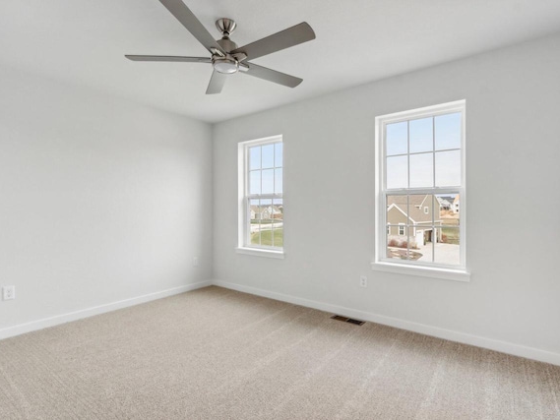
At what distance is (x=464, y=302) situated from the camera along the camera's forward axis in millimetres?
2835

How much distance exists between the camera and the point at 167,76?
10.2ft

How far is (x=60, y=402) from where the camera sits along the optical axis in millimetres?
1948

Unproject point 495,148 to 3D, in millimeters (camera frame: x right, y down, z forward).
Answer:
(1763, -507, 2685)

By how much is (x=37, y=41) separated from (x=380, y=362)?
3.62 metres

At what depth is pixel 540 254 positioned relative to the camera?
2.52m

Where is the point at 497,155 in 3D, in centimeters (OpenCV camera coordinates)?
(177, -44, 268)

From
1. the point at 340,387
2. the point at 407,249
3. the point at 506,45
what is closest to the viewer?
the point at 340,387

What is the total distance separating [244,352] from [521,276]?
2.29 metres

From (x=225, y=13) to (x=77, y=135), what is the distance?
2.26 meters

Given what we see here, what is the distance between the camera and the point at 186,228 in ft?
14.9

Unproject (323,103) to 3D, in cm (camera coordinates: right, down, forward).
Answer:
(49, -121, 369)

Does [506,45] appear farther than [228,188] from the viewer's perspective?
No

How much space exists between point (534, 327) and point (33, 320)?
439 centimetres

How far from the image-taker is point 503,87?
2655mm

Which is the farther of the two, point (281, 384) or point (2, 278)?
point (2, 278)

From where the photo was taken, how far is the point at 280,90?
3.50 metres

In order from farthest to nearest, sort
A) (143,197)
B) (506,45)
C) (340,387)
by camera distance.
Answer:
1. (143,197)
2. (506,45)
3. (340,387)

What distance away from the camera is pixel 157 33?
2.36 meters

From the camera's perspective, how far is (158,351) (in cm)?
264

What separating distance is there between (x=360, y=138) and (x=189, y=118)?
247cm

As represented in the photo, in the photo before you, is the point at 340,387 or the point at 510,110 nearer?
the point at 340,387

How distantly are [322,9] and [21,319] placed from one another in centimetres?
370
